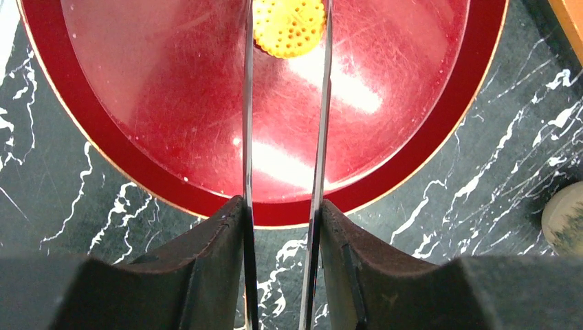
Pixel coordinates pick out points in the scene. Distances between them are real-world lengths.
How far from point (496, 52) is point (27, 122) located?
14.29 inches

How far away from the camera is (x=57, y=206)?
0.229m

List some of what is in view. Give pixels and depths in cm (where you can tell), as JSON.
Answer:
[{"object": "red tray", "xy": [137, 103], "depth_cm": 20.7}, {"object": "small yellow biscuit", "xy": [289, 26]}]

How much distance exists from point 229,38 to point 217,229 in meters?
0.151

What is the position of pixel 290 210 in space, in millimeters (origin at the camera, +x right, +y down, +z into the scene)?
(4, 37, 254)

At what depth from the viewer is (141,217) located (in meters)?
0.246

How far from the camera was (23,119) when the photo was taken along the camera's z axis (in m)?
0.200

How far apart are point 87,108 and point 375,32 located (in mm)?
206

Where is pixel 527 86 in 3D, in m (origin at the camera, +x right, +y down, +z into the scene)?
(0.219, -0.073, 0.266)

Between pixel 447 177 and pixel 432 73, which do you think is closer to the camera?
pixel 432 73

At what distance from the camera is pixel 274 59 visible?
0.213 metres

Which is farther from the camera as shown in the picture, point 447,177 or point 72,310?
point 447,177

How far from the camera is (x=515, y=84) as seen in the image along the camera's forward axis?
0.262m

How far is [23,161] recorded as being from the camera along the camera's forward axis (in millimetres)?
211

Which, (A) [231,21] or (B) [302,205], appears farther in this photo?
(B) [302,205]

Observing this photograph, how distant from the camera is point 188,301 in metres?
0.060

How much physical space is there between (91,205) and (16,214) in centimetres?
5.3

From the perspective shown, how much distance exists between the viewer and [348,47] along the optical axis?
0.219 metres
